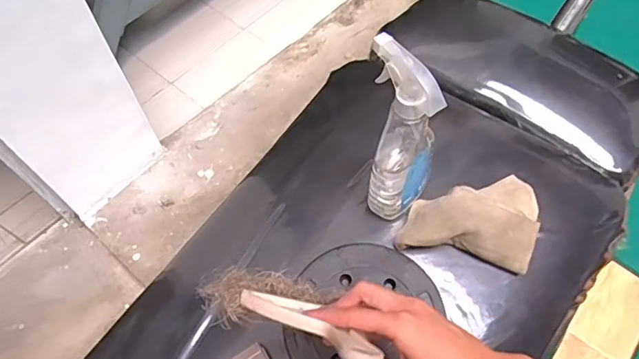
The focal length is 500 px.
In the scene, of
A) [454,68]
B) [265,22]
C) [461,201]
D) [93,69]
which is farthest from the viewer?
[265,22]

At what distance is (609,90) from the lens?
2.748 feet

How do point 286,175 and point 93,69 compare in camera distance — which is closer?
point 286,175

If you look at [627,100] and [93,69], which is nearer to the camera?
[627,100]

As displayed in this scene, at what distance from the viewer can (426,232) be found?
57.2cm

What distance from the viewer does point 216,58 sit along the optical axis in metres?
1.966

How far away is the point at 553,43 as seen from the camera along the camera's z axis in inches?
34.77

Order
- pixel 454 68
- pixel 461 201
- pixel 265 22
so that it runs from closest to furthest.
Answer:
1. pixel 461 201
2. pixel 454 68
3. pixel 265 22

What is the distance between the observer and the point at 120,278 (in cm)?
124.8

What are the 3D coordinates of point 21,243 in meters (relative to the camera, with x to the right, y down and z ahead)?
(-0.777, 0.166, 1.306)

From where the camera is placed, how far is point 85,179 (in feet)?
4.036

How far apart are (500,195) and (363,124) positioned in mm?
212

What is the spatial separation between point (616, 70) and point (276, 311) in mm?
772

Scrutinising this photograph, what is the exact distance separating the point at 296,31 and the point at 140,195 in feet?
3.280

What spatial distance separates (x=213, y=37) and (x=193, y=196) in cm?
92.4

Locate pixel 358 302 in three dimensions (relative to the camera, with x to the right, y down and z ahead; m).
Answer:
(0.030, 0.094, 0.381)

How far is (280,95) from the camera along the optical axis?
1497mm

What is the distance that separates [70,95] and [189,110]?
68.4 cm

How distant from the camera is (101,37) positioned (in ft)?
3.287

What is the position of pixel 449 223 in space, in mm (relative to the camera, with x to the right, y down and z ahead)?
(147, 50, 568)

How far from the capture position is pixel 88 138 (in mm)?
1168

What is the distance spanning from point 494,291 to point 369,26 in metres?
1.238

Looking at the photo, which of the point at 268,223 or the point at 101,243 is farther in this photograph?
the point at 101,243
